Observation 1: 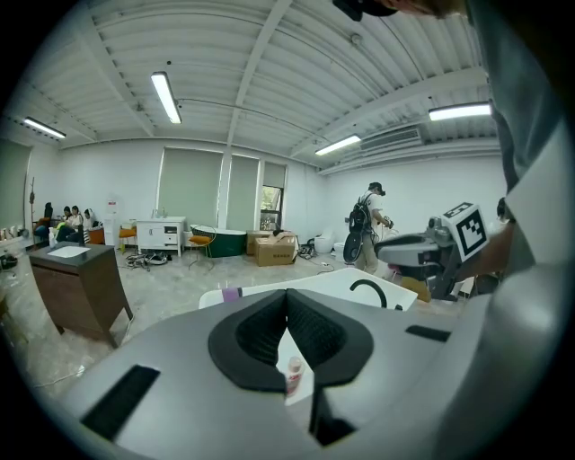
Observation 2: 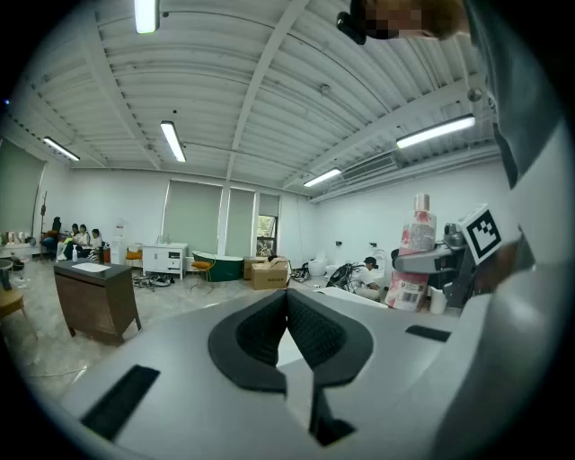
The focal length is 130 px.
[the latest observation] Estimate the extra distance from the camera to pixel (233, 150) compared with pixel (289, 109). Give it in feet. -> 2.1 feet
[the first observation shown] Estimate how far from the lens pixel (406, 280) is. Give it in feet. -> 5.8 feet
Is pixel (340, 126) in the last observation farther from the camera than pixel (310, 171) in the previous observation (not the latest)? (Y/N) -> N
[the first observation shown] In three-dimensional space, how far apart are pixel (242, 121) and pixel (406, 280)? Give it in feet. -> 13.6 feet
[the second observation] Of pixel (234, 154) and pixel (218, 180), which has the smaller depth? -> pixel (234, 154)
